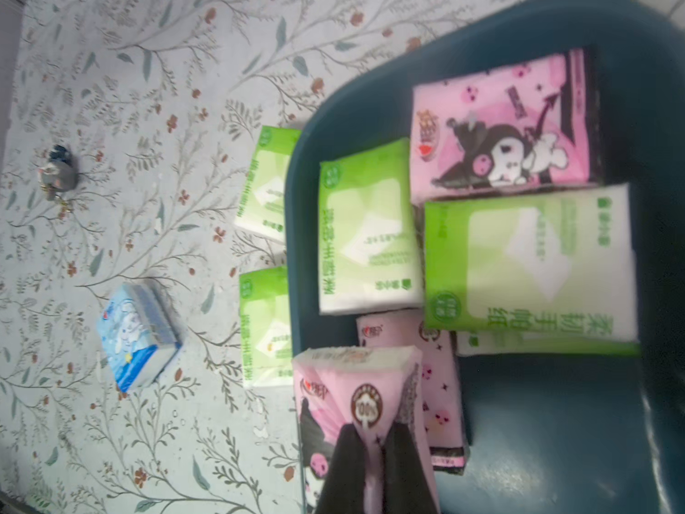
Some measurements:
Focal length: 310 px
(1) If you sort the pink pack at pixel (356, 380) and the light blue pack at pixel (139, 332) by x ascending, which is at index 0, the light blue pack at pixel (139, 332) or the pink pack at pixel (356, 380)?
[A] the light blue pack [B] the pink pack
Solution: A
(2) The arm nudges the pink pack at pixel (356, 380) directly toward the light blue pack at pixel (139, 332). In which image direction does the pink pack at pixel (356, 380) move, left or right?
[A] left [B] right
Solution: A
